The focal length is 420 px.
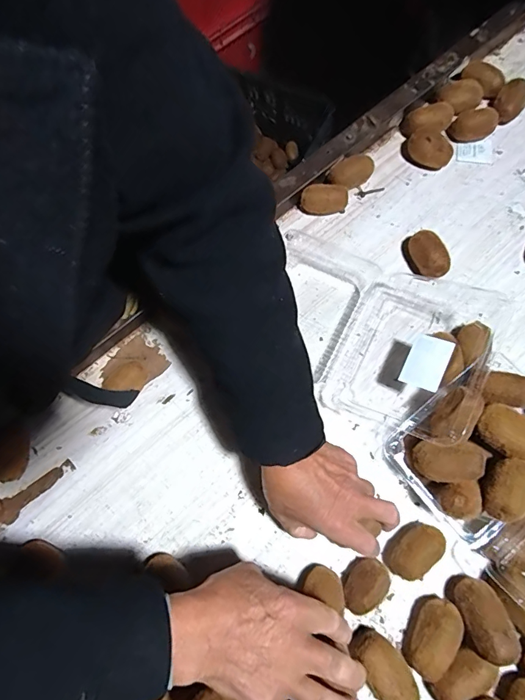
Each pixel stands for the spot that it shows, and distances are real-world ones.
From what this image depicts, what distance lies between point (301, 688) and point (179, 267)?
34.9 cm

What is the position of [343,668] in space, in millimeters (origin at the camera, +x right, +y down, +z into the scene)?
(66, 261, 348)

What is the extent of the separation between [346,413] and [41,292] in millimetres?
372

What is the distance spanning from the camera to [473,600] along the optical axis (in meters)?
0.418

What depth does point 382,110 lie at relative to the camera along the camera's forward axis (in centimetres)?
60.6

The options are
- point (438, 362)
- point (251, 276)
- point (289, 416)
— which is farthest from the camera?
point (438, 362)

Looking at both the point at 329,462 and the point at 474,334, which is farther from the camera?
the point at 474,334

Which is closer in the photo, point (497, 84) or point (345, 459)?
point (345, 459)

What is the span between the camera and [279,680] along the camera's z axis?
0.333 metres

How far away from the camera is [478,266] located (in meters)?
0.568

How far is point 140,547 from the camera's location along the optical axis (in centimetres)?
47.8

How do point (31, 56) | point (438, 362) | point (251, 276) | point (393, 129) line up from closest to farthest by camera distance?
point (31, 56) → point (251, 276) → point (438, 362) → point (393, 129)

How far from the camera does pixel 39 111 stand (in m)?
0.174

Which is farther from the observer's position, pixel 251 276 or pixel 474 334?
pixel 474 334

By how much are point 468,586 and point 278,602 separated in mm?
212

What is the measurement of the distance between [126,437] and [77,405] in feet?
0.246

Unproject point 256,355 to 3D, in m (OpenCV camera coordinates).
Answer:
(-0.005, 0.004, 0.355)

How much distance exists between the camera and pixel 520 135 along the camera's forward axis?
64.3cm

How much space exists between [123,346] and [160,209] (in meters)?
0.284

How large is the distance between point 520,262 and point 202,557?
545 mm

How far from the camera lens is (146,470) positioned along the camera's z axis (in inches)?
19.72

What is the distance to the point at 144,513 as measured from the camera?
48.7cm

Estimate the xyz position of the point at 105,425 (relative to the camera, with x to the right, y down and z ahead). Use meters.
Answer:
(-0.191, 0.092, 0.515)
